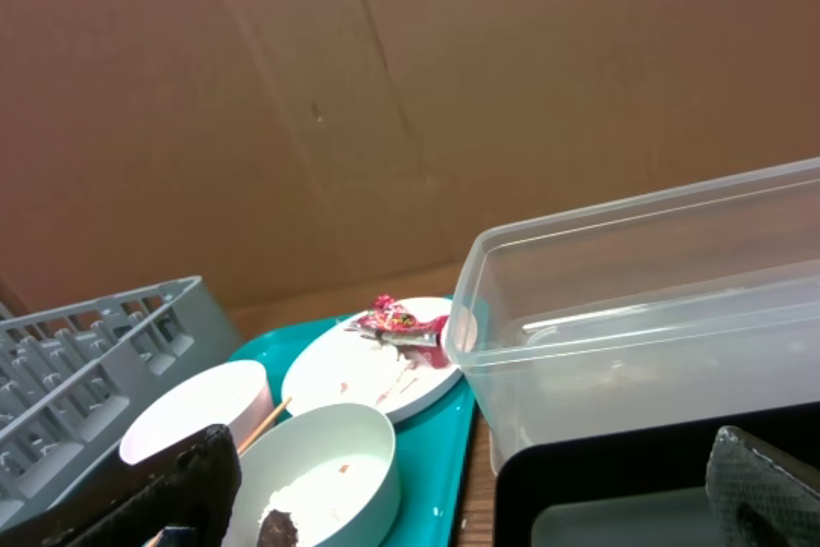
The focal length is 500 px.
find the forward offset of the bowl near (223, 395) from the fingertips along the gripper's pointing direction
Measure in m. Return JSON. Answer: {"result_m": 0.295}
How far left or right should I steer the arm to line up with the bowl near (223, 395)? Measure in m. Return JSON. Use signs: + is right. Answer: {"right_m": -0.233}
